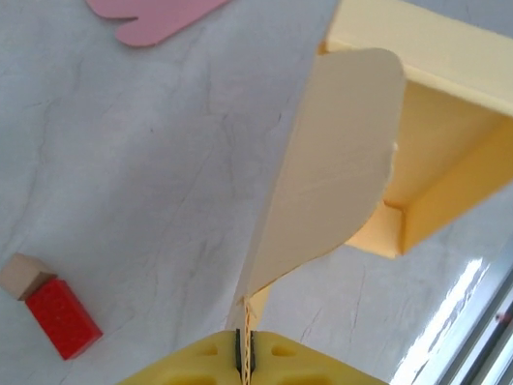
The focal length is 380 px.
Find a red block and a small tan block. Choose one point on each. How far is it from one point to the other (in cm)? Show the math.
Red block: pixel (53, 305), depth ≈ 32.1 cm
Small tan block: pixel (23, 274), depth ≈ 31.9 cm
Gap across the image ≈ 3.6 cm
Depth gap = 32.1 - 31.9 = 0.2 cm
Straight-line distance = sqrt(gap across the image^2 + depth gap^2) = sqrt(3.6^2 + 0.2^2) = 3.6 cm
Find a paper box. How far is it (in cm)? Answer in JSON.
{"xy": [479, 119], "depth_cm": 19.3}
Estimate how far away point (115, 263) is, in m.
0.35
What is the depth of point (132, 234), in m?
0.35
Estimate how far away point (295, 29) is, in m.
0.41
